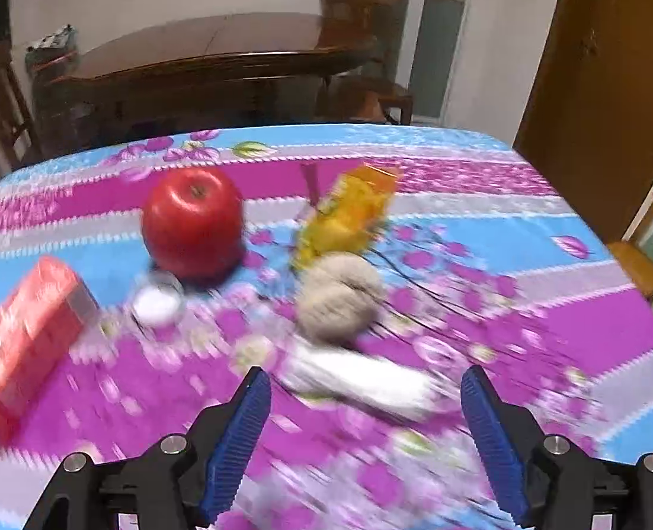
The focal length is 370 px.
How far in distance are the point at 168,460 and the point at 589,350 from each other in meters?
0.321

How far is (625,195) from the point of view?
142.7 cm

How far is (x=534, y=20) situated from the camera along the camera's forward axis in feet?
5.189

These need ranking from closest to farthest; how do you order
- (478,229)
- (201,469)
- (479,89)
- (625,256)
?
(201,469)
(478,229)
(625,256)
(479,89)

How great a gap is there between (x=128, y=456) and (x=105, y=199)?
0.956ft

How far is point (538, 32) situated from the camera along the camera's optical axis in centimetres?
159.3

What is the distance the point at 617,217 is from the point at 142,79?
2.233 metres

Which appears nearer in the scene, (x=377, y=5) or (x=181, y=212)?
(x=181, y=212)

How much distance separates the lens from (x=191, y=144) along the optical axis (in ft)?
1.467

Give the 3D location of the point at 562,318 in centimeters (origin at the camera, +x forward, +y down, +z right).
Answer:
(27.3, 4.8, 21.0)

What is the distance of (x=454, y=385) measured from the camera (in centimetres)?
22.9

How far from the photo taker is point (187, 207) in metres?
0.241

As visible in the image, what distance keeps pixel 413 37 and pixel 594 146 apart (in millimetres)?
1408

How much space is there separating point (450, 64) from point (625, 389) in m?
2.702

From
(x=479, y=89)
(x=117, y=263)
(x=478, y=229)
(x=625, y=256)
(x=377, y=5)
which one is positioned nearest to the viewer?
(x=117, y=263)

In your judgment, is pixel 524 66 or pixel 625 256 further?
pixel 524 66

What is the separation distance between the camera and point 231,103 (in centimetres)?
98.9

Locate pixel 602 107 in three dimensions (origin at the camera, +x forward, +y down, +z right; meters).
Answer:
(1.450, -0.913, 1.512)

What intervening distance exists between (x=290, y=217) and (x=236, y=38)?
98.6 cm

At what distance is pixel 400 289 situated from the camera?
29.0cm

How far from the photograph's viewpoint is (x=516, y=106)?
6.536 feet

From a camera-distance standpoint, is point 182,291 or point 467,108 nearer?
point 182,291

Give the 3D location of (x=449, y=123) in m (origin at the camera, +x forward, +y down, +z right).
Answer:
(2.611, -1.136, 0.951)
